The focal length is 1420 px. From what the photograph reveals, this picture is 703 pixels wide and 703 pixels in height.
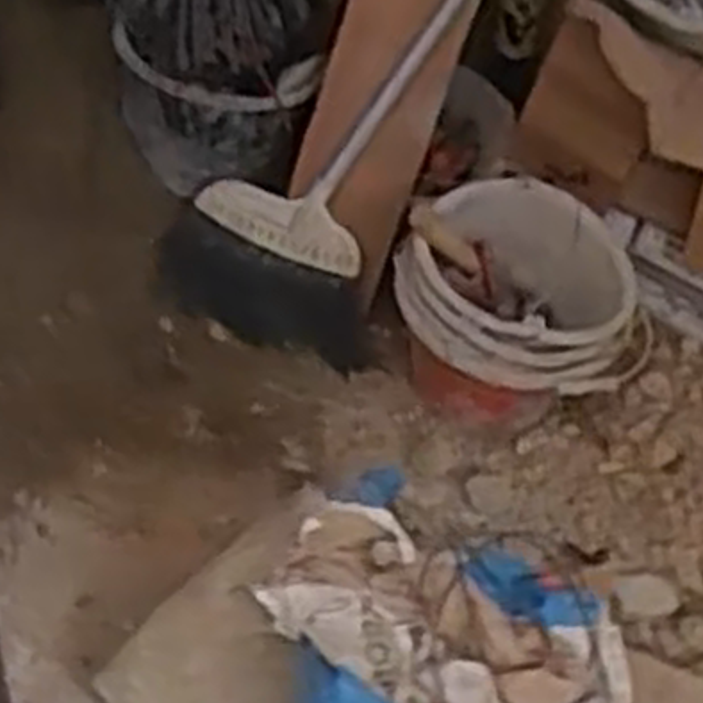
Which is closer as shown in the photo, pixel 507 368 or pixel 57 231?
pixel 507 368

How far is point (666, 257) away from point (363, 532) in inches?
37.45

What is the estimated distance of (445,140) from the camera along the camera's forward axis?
2.03 m

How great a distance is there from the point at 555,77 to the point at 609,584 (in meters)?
0.65

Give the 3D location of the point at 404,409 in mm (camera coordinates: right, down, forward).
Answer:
(73, 81, 1986)

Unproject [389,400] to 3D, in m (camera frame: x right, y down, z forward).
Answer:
(0.053, 0.069, 1.992)

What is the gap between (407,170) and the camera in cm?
198.0

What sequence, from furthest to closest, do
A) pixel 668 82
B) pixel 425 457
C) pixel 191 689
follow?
1. pixel 425 457
2. pixel 668 82
3. pixel 191 689

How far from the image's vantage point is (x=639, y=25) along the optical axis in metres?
1.71

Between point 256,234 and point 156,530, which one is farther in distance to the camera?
point 256,234

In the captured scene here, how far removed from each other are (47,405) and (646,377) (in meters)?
0.83

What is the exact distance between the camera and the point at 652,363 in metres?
2.01

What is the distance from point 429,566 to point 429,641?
6.9 cm

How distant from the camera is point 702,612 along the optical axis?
1.80 m

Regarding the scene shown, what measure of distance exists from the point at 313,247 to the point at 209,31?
13.36 inches

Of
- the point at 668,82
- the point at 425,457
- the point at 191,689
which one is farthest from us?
the point at 425,457

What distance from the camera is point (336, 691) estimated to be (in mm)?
1227

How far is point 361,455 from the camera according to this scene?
1940mm

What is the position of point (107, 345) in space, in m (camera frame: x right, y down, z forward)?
(-0.347, -0.009, 2.015)

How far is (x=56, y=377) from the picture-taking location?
1951 millimetres

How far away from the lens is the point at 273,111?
1.98 meters

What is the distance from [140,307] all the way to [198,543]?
427 mm

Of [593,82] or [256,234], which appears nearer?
[593,82]
